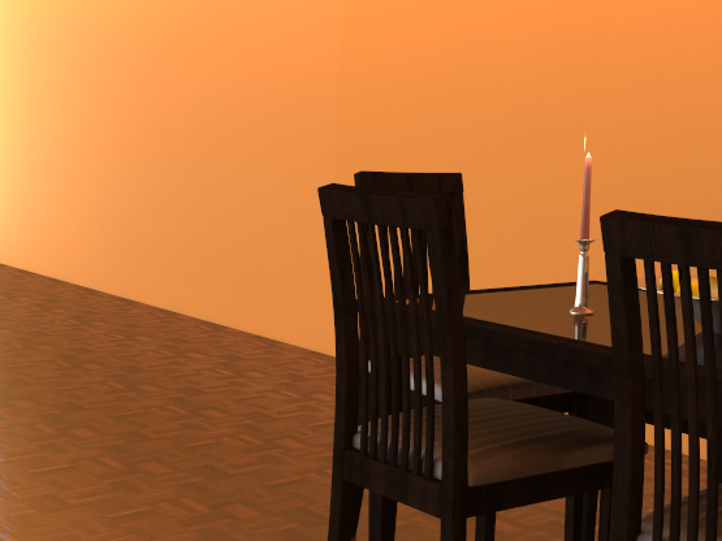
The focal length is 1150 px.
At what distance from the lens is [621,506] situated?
1433 mm

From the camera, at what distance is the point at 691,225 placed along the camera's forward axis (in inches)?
49.6

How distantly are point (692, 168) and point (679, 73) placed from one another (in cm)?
28

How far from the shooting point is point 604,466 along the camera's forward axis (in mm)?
1855

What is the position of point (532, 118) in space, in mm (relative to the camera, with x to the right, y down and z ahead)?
(559, -493, 3709)

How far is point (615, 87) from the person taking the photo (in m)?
3.43

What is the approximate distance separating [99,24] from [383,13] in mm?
2388

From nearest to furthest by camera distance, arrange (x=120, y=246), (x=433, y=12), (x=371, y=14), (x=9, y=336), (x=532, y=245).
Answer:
(x=532, y=245)
(x=433, y=12)
(x=371, y=14)
(x=9, y=336)
(x=120, y=246)

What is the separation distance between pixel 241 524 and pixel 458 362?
115cm

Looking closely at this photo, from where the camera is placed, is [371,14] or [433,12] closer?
[433,12]

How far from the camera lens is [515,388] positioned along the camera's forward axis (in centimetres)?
226

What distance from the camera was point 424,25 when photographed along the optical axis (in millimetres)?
4107

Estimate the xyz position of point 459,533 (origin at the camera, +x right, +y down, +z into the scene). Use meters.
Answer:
(0.14, 0.38, 1.69)

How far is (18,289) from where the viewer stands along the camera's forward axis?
6.21 meters

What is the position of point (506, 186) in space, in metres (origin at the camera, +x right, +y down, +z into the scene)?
(0.49, -0.28, 3.82)

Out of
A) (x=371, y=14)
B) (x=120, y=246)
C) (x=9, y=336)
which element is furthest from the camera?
(x=120, y=246)

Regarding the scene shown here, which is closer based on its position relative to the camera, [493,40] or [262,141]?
[493,40]

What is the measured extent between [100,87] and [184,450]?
3385mm

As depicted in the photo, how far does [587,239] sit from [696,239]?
778mm

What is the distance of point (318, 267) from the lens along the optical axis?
4685 mm

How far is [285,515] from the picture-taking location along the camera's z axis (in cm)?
272

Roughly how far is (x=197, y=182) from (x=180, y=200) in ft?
0.58

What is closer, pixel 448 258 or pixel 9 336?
pixel 448 258
